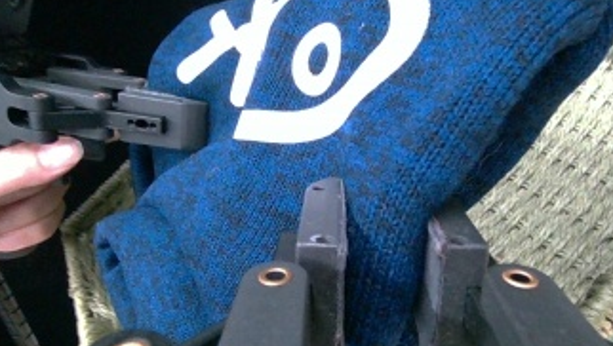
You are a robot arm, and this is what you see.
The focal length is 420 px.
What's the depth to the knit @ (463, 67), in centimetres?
8.8 centimetres.
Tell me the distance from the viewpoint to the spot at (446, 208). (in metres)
0.089 metres.
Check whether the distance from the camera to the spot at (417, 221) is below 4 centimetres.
Nope.
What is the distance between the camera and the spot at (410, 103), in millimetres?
95 millimetres.
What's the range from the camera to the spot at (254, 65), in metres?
0.181 metres.
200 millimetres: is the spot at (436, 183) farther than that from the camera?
Nope.
